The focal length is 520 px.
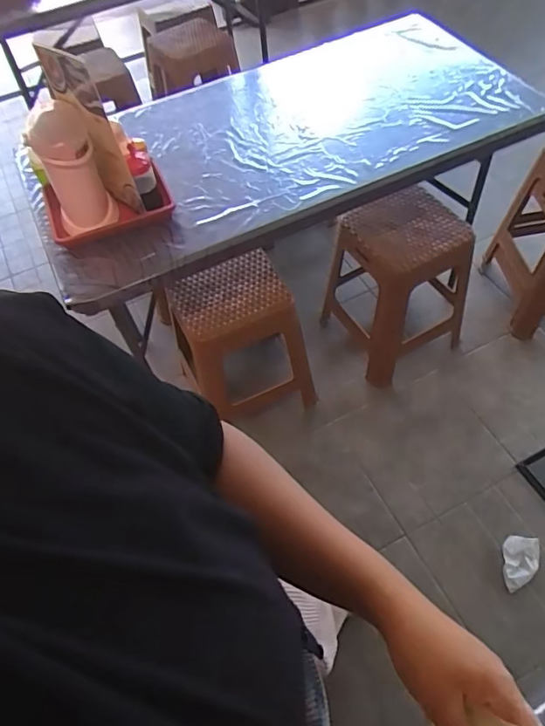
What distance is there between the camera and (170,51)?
2261 millimetres

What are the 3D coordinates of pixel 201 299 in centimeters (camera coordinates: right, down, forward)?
(-18.9, -16.8, 137.0)

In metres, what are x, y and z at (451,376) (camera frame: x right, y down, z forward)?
(0.587, 0.045, 1.697)

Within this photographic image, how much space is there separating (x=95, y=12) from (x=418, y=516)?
203.5cm

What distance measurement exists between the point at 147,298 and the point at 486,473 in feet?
3.509

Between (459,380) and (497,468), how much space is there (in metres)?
0.311

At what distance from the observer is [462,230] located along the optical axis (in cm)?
143.0

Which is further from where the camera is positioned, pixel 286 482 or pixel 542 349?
pixel 542 349

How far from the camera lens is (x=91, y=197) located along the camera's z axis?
1.056 m

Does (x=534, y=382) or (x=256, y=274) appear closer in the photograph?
(x=256, y=274)

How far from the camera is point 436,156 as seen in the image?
3.920ft

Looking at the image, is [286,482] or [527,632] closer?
[286,482]

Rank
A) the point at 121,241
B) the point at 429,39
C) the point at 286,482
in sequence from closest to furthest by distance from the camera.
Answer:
1. the point at 286,482
2. the point at 121,241
3. the point at 429,39

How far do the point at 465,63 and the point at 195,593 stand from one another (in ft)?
4.979

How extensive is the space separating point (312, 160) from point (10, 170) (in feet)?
6.154

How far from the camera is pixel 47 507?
0.218 metres

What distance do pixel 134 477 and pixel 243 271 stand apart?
1.137 meters

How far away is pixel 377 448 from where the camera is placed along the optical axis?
5.134 ft

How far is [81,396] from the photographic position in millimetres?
263

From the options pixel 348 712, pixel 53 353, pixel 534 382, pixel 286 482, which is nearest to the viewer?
pixel 53 353

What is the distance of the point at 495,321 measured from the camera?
5.793ft

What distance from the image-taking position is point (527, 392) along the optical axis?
5.334ft

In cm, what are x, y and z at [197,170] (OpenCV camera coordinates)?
(-17.3, -44.7, 119.9)
